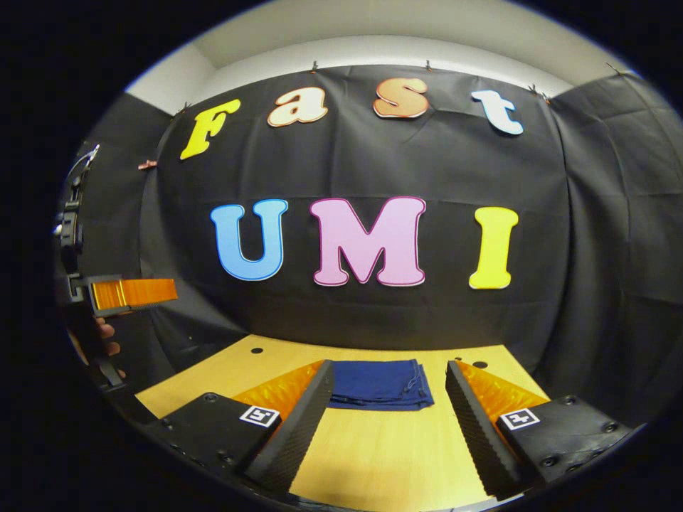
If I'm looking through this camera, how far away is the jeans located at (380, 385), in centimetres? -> 55.4 centimetres.
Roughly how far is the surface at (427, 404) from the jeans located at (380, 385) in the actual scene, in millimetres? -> 152 millimetres.
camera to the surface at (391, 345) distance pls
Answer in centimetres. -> 77.9 centimetres.
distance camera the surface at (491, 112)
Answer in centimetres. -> 56.8 centimetres.
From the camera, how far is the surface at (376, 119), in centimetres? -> 65.8 centimetres.
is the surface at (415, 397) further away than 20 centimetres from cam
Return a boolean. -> True
